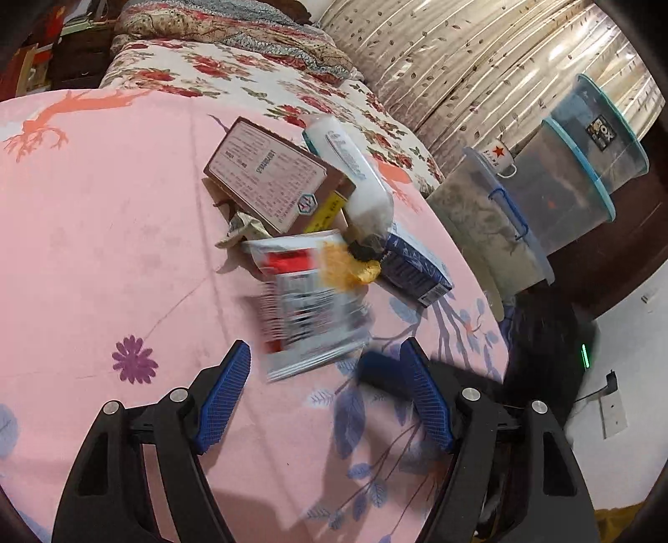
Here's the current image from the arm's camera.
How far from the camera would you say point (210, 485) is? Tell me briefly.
The camera sees point (210, 485) at a depth of 89 millimeters.

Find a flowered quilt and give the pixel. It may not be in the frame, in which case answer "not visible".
(234, 79)

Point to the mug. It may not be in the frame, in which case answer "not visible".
(499, 156)

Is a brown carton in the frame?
Yep.

